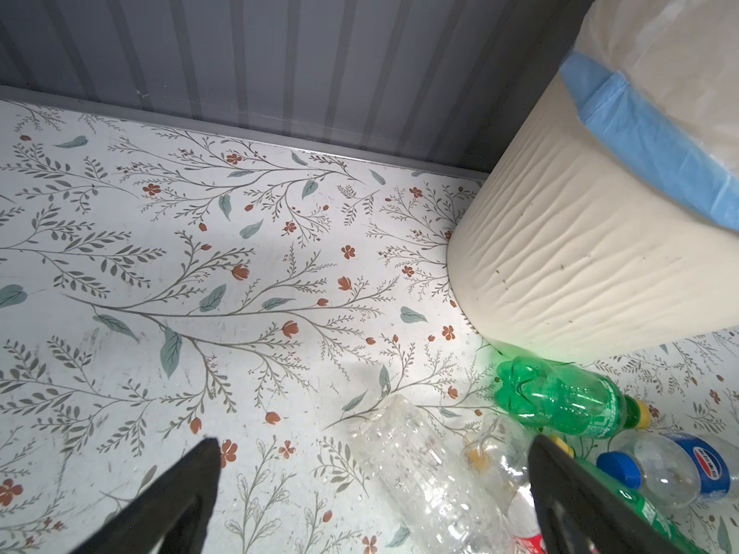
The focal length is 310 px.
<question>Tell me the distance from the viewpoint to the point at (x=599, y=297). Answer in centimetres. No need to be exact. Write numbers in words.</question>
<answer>Twenty-three centimetres</answer>
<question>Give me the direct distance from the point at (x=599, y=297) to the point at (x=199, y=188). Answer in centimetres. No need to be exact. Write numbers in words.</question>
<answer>Thirty-nine centimetres</answer>
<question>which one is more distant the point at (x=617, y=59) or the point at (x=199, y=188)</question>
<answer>The point at (x=199, y=188)</answer>
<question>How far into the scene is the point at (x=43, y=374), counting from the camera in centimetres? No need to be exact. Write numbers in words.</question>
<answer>Twenty-three centimetres</answer>
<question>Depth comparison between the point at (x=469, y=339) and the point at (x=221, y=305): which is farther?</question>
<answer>The point at (x=469, y=339)</answer>
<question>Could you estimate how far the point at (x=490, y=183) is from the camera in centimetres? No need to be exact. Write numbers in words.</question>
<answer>Thirty-two centimetres</answer>
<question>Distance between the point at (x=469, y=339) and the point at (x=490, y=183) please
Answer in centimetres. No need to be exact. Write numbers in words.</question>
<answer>Sixteen centimetres</answer>
